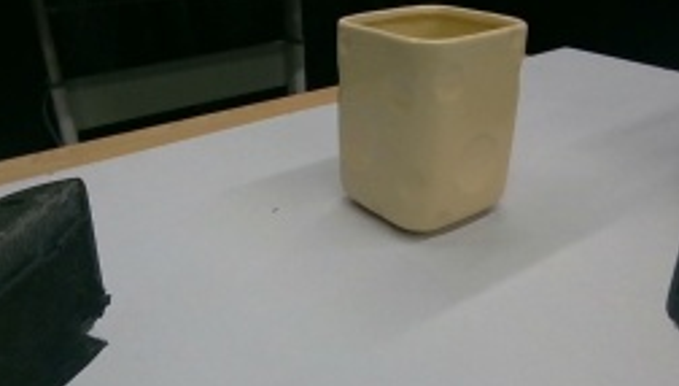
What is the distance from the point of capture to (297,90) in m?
1.943

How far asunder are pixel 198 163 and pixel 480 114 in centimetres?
21.7

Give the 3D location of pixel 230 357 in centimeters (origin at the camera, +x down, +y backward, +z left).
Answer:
(7.0, -24.6, 4.6)

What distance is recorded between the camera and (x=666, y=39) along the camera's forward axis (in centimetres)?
88.7

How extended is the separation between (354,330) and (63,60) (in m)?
1.584

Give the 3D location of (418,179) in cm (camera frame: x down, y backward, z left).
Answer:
(-0.7, -31.1, -4.2)

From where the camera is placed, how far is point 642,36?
93.5 centimetres

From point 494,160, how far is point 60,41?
155.7 centimetres

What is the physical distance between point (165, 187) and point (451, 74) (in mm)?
212

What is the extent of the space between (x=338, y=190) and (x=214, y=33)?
1.828 metres

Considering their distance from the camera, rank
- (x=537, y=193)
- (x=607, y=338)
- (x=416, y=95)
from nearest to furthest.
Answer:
(x=607, y=338), (x=416, y=95), (x=537, y=193)

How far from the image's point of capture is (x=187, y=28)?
203.8 centimetres

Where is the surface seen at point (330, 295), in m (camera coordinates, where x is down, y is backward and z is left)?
(0.050, -0.285, 0.004)

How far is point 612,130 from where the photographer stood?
476mm

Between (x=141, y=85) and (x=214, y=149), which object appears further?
(x=141, y=85)

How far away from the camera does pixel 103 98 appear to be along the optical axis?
1.704 meters

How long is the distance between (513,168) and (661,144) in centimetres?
13.2

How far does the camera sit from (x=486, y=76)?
29.9cm

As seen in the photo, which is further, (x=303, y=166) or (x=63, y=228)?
(x=303, y=166)

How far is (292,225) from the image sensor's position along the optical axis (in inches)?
13.69

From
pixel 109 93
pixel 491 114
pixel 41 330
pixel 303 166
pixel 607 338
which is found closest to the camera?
pixel 41 330

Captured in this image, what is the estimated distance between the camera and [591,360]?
9.52 inches

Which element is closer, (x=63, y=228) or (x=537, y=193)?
(x=63, y=228)
